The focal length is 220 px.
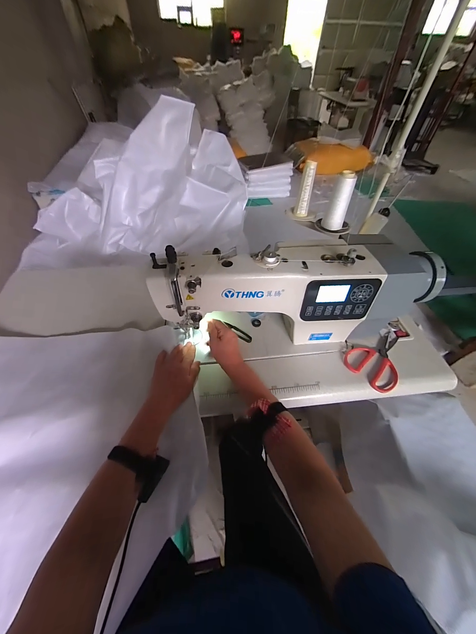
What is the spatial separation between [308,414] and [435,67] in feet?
4.096

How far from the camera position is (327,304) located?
46.9 centimetres

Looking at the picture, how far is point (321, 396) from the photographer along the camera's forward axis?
51.5 centimetres

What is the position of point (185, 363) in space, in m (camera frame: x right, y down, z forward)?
(-0.119, 0.106, 0.514)

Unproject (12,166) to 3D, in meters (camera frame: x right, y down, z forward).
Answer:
(-1.385, -0.924, 1.381)

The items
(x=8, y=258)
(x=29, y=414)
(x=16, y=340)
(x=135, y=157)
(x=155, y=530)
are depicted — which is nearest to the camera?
(x=155, y=530)

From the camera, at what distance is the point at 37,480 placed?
1.406 feet

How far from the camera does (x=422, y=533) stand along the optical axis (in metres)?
0.493

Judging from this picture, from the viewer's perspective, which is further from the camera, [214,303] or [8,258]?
[8,258]

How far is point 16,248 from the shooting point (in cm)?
156.1

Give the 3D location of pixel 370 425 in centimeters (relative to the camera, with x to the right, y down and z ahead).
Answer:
(46.1, 37.7, 78.3)

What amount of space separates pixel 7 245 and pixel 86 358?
162.0 centimetres

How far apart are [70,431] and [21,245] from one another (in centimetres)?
180.3

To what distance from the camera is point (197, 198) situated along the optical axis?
3.465 feet

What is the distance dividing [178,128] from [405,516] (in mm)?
1455

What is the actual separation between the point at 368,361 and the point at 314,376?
14.9 centimetres

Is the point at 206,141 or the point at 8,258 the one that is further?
the point at 8,258

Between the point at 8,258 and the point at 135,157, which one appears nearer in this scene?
the point at 135,157

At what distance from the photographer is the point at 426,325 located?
1.610 meters

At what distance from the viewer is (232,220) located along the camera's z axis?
1.220 m

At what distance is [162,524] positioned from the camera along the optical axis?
0.398 metres

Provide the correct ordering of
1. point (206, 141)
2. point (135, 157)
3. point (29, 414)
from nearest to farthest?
point (29, 414) → point (135, 157) → point (206, 141)

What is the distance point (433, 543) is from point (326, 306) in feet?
1.749
